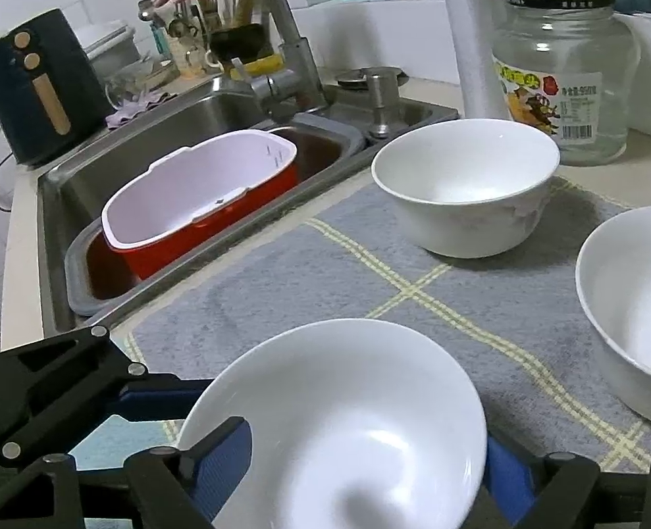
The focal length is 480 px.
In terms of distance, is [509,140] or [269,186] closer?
[509,140]

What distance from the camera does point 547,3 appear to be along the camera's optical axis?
271 mm

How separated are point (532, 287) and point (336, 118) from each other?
368 millimetres

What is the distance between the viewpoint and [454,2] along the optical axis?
0.37 m

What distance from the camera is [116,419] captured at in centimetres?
25.3

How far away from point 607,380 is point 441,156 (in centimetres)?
18.9

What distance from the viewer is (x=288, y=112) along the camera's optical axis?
58.8 centimetres

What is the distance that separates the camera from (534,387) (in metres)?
0.20

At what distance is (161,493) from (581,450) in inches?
6.54

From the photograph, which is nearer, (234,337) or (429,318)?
(429,318)

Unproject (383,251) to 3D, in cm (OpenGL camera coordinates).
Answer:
(3.6, 0.8, -30.5)

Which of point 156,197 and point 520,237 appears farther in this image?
point 156,197

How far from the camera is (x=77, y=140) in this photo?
87.7 centimetres

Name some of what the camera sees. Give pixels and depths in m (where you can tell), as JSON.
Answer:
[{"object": "faucet", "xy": [278, 2], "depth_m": 0.513}, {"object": "glass jar", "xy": [563, 82]}, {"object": "sink", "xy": [71, 181], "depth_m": 0.796}]

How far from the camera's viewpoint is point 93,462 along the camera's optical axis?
23.3 cm

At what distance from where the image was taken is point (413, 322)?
25.2cm

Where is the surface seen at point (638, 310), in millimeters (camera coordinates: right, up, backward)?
(149, -19, -200)

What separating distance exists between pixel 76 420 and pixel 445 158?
0.27 meters
